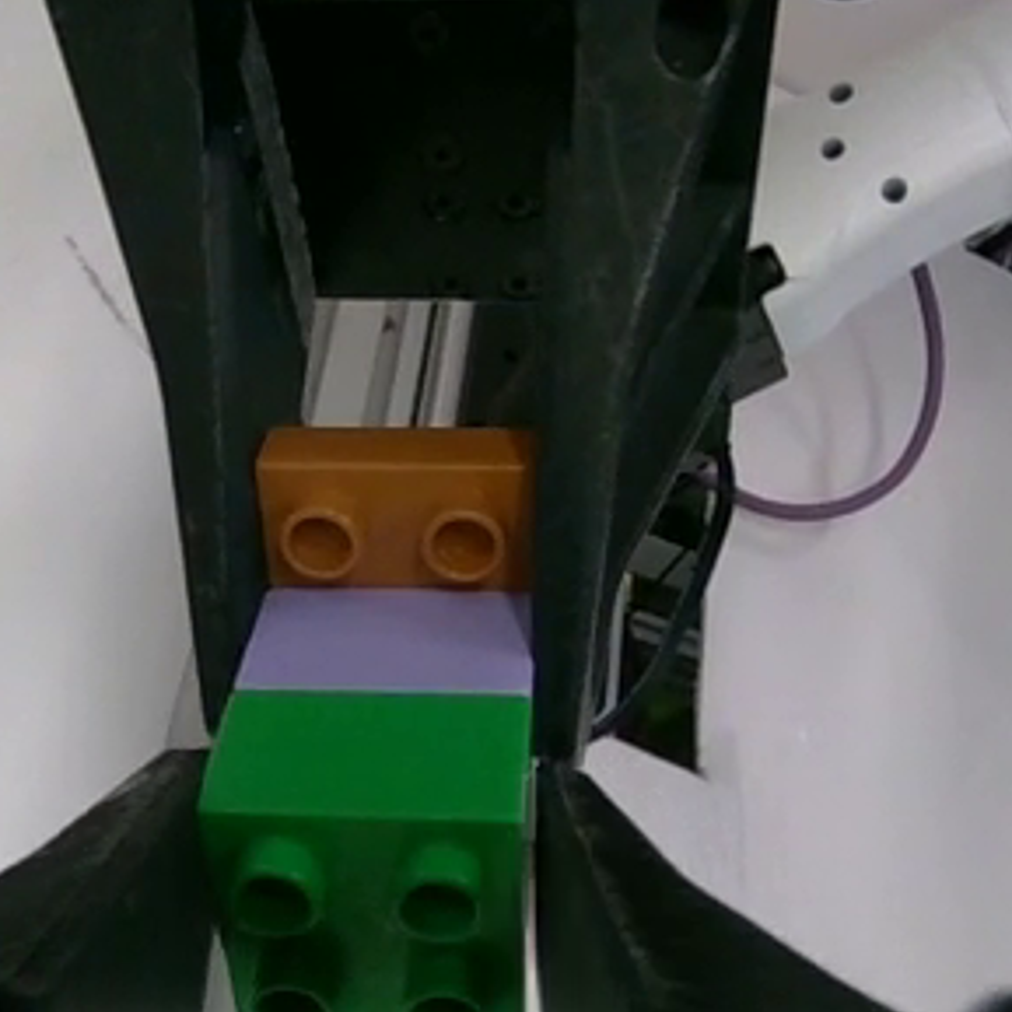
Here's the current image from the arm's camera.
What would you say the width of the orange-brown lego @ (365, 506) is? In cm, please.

~1.8 centimetres

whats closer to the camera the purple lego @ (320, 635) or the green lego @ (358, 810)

the green lego

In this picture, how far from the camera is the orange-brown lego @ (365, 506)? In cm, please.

~15.7 centimetres

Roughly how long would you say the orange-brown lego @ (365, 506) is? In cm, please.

~3.1 centimetres

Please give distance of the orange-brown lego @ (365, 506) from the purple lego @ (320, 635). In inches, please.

~0.6 inches

